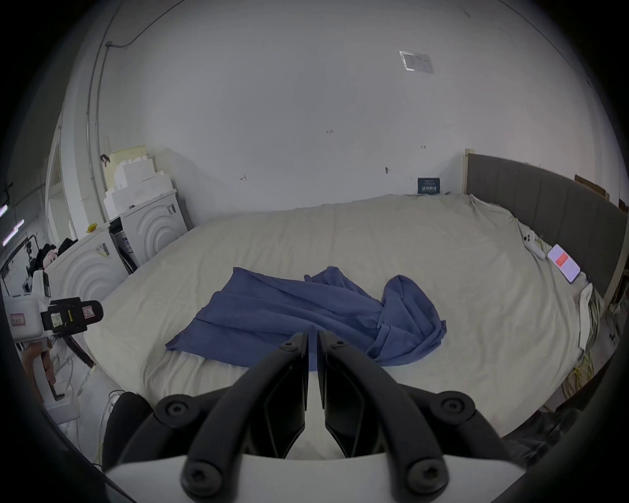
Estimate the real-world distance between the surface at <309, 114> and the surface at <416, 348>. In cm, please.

126.1

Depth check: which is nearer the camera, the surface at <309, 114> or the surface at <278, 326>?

surface at <278, 326>

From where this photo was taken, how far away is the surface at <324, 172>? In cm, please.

114.3

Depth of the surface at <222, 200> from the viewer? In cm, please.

130.6

